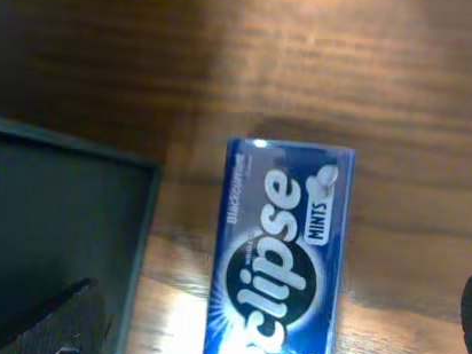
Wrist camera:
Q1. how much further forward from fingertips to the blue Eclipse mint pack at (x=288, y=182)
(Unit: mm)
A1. 25 millimetres

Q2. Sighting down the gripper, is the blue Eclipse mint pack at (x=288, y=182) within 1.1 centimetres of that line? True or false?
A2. False

